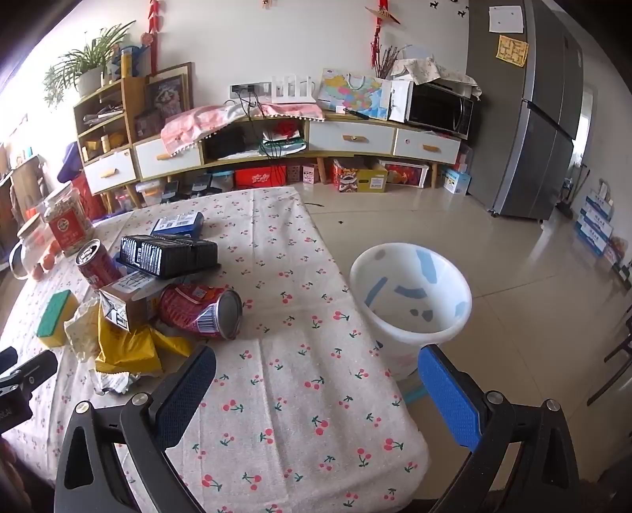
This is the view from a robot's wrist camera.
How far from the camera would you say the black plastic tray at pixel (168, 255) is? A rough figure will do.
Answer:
Maybe 23 cm.
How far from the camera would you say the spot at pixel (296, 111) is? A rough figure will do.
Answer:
Maybe 98 cm.
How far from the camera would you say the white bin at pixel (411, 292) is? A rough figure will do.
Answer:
Maybe 44 cm.
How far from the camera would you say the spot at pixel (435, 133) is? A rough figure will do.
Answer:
Maybe 112 cm.
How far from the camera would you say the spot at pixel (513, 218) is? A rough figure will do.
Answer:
Maybe 127 cm.
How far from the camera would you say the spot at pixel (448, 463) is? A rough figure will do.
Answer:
Maybe 36 cm.
